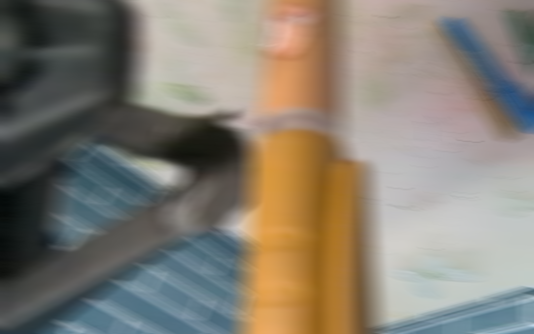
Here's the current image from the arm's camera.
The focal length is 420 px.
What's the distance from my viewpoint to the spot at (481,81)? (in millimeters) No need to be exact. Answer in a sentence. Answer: The spot at (481,81) lies at roughly 381 millimetres from the camera.
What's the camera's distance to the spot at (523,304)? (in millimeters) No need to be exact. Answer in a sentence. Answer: Along the camera's viewing axis, the spot at (523,304) is 552 millimetres out.
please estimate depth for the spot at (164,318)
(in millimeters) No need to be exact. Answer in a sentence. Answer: The distance from the camera to the spot at (164,318) comes out to 666 millimetres.
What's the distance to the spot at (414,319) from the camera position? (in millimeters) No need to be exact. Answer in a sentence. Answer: The spot at (414,319) appears at a camera distance of 704 millimetres.
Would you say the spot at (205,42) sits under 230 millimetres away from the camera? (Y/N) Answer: N.
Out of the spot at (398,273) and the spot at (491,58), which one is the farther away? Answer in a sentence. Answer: Comparing the spot at (491,58) and the spot at (398,273), the more distant object is the spot at (398,273).
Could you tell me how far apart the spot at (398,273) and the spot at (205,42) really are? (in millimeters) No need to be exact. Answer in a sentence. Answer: As the crow flies, the spot at (398,273) to the spot at (205,42) is 424 millimetres.
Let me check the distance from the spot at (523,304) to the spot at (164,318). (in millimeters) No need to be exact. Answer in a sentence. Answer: The distance of the spot at (523,304) from the spot at (164,318) is about 544 millimetres.
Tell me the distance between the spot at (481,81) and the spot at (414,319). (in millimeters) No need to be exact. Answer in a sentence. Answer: Between the spot at (481,81) and the spot at (414,319), the distance is 465 millimetres.
